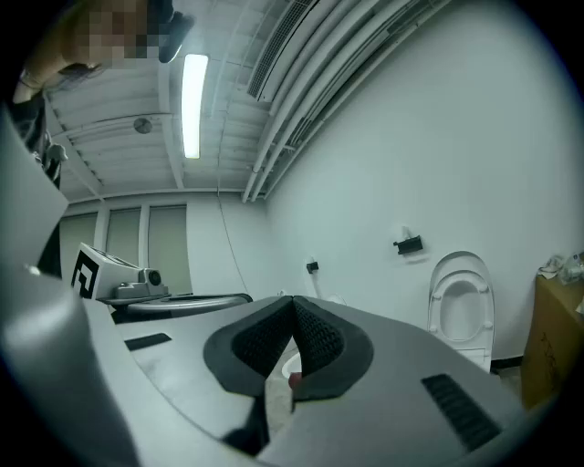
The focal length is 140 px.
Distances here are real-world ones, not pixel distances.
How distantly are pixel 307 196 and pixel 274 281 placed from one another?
5.334ft

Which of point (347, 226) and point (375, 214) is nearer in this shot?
point (375, 214)

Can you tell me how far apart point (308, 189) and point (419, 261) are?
1.372 meters

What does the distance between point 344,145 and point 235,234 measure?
2186 millimetres

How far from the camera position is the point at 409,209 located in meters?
0.795

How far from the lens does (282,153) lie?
7.057 feet

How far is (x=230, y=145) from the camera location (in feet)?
5.676

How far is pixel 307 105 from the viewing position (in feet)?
3.467

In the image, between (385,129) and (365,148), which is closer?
(385,129)

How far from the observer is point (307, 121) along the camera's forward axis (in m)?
1.356

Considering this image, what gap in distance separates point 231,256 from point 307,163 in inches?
75.88

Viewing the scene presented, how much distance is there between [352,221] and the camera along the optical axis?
3.979ft

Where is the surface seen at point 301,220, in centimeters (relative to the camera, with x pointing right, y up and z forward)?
(11.5, 13.9, 187.5)

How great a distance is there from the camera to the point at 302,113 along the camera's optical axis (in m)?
1.145

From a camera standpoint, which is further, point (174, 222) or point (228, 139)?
point (174, 222)

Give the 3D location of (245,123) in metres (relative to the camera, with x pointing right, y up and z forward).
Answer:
(-0.627, 1.395, 1.483)

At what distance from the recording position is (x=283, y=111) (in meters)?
1.100
